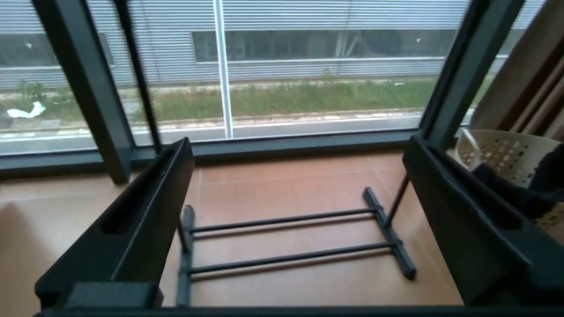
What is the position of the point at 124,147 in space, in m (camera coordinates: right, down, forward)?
(-0.576, -0.044, 1.072)

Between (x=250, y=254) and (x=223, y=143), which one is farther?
(x=223, y=143)

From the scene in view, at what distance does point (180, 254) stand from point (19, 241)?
494 millimetres

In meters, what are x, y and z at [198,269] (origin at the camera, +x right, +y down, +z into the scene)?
(-0.227, 0.315, 0.818)

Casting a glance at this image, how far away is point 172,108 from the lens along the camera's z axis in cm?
116.5

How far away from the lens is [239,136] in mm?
1277

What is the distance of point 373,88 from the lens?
1.272 meters

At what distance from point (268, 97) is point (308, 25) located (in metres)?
0.325

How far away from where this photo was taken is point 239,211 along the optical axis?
3.242 ft

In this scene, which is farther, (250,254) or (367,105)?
(367,105)

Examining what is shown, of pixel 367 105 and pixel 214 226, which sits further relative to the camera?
pixel 367 105

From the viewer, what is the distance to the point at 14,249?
2.795ft

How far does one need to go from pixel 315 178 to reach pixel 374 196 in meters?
0.231

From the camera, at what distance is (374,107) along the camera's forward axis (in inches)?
52.57

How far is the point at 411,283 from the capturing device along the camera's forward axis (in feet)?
2.689

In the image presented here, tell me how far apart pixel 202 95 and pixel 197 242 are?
0.584m

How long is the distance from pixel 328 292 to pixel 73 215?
857 millimetres

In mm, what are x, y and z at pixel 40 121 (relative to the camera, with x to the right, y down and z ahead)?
(-925, -148, 1106)

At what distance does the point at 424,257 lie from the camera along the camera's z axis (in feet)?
2.884

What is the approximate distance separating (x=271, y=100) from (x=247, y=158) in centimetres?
26.8

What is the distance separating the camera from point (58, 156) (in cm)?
112.0
